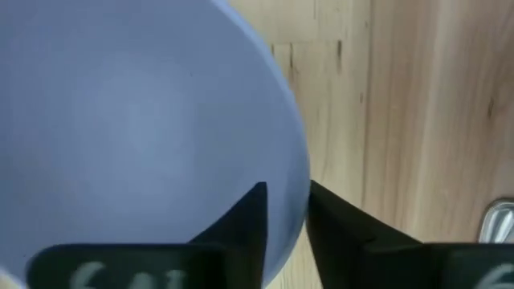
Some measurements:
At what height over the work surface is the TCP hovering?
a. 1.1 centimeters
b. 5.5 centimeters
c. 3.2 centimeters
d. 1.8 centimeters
b.
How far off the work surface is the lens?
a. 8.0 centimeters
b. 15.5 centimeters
b.
